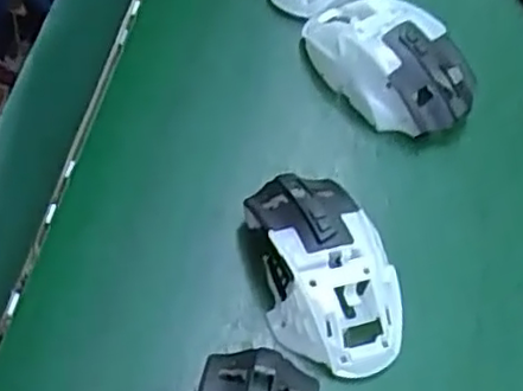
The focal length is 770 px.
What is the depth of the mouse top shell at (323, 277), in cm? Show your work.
Endpoints: (304, 178), (350, 381)
True size ≈ 10.8 cm
Apparent size = sqrt((350 - 304)^2 + (381 - 178)^2) = 208 px
Distance = focal length * true size / apparent size = 770 * 10.8 / 208 = 40.0 cm
